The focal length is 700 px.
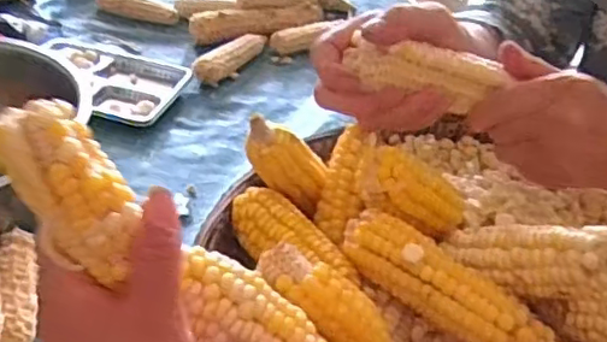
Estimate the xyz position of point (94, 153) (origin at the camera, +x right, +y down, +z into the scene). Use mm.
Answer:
(-83, -7, 271)

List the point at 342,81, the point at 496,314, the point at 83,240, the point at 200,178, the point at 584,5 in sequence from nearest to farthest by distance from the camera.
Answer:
the point at 83,240
the point at 496,314
the point at 342,81
the point at 200,178
the point at 584,5

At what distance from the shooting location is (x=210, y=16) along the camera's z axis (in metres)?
0.736

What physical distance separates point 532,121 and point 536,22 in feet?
0.843

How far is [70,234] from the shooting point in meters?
0.270

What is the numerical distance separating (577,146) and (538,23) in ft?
0.863

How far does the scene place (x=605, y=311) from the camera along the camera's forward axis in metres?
0.391

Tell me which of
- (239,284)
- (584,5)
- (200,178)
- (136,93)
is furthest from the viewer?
(584,5)

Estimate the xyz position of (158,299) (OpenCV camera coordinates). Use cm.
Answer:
(-5.8, 5.1, 27.6)

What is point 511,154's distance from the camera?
486 millimetres

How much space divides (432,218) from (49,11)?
1.768 feet

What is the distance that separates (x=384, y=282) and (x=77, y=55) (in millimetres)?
428

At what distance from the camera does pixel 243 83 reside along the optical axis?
2.276 feet

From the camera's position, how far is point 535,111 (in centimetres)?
45.5

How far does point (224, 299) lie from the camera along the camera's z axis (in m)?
0.331

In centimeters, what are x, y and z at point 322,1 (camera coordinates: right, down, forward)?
(2.2, -20.4, 83.5)

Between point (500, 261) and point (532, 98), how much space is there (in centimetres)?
12.0

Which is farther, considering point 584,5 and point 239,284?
point 584,5

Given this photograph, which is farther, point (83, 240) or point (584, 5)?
point (584, 5)

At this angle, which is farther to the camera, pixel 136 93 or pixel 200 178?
pixel 136 93

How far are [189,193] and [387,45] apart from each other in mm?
205

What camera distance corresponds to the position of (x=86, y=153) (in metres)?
0.265

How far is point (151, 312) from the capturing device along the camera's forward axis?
0.900ft
